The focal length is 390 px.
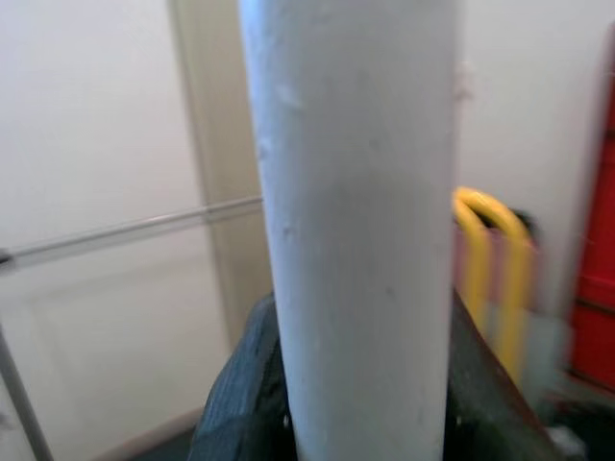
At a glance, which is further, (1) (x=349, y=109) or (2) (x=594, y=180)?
(2) (x=594, y=180)

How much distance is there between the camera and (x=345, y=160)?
0.166ft

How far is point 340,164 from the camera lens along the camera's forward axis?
2.00 inches

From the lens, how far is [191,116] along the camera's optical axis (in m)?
0.958

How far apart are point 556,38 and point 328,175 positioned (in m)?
1.068

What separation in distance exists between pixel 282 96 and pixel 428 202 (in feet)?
0.080

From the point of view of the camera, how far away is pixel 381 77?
4.7cm

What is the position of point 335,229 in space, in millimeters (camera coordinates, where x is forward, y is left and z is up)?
(54, -4, 0)

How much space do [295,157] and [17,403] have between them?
1.033m

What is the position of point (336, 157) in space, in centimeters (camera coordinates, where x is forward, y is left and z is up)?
(5.1, -0.4, 0.9)

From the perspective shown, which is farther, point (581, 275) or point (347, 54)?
point (581, 275)

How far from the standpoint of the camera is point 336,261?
0.181 feet

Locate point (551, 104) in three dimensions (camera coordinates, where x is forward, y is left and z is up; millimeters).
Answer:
(902, -574, 286)

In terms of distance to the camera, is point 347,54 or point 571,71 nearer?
point 347,54

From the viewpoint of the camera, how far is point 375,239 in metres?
0.053

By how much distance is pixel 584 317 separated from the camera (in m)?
0.936

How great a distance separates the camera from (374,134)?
0.049 m

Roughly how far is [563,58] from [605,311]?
0.590 m

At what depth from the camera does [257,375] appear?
0.065m
